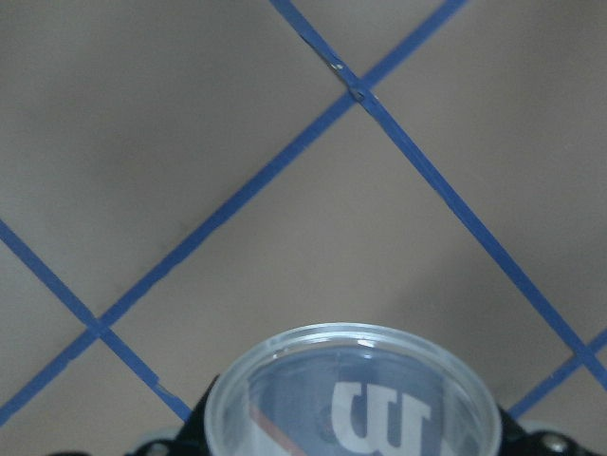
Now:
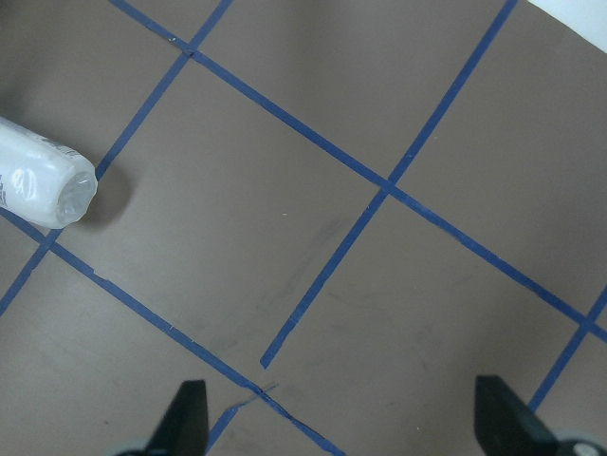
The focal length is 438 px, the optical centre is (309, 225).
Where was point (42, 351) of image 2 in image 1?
out of view
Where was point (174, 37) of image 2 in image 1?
[341, 64]
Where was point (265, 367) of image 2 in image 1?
out of view
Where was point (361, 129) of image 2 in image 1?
[573, 267]
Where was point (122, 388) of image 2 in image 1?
out of view
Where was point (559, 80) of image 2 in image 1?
out of view
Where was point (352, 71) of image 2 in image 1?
[584, 182]
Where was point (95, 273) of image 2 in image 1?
[159, 381]
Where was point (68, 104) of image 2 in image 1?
[162, 133]
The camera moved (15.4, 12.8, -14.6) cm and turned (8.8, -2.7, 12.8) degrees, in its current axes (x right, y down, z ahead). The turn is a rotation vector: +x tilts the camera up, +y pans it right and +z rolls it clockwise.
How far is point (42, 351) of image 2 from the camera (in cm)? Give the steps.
Match in image 1: out of view, so can't triangulate
Depth by eye ≈ 43.3 cm
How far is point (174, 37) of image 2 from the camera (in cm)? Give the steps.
Match in image 1: (341, 64)
Lens distortion: small
Corrected for the turn = (341, 64) rotated by (-8.8, 2.7, -12.8) degrees = (332, 131)
Parallax in x = 332 - 174 = 158 px
Pixels from centre = 332 - 309 = 23 px
Depth = (focal length · move right - pixels from centre · move ahead) / parallax = (438 · 15.4 - 23 · (-14.6)) / 158 = (6745.2 - (-335.8)) / 158 = 7081 / 158 = 44.8 cm
